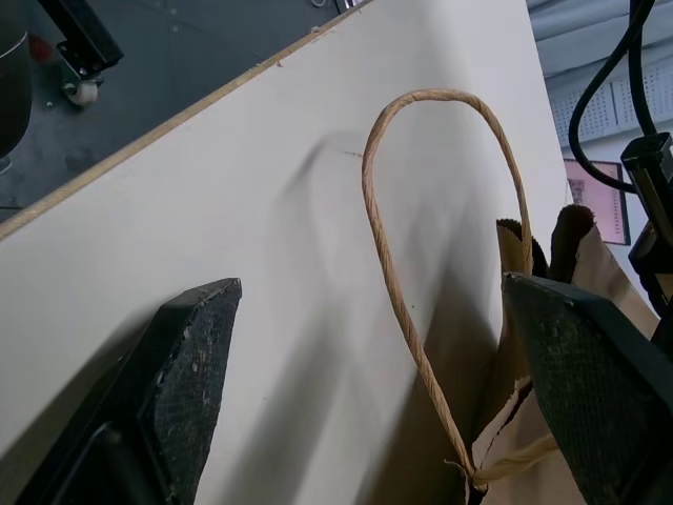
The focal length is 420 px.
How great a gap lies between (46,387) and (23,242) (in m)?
0.027

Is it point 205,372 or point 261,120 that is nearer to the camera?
point 205,372

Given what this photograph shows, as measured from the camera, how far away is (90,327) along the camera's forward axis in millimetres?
81

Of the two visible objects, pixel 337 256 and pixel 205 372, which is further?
pixel 337 256

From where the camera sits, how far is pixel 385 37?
202 millimetres

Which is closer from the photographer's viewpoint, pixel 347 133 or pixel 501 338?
pixel 347 133

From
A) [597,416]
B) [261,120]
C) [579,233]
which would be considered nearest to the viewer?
[597,416]

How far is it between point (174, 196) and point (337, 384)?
3.23 inches

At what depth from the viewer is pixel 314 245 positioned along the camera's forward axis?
14.0 cm

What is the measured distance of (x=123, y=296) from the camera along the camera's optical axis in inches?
3.42

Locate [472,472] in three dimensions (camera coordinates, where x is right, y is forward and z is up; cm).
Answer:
(4.7, 14.0, -7.5)

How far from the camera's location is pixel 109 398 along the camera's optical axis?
6.0 cm

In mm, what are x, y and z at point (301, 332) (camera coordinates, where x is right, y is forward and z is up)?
(-10, 130, -25)

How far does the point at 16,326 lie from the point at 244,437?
6.0 cm

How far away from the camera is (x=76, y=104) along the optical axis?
0.834 m

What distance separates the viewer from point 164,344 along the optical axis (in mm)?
68

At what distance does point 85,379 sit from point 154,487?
0.030 m

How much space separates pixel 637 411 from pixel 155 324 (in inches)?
3.07

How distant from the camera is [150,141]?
3.68 inches

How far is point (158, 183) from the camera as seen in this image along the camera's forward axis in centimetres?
9.5

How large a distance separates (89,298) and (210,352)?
0.026 metres

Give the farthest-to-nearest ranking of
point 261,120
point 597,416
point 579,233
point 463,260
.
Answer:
point 463,260 → point 579,233 → point 261,120 → point 597,416

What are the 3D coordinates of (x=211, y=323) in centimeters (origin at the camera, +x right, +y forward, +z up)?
(-2.4, 8.1, -1.4)
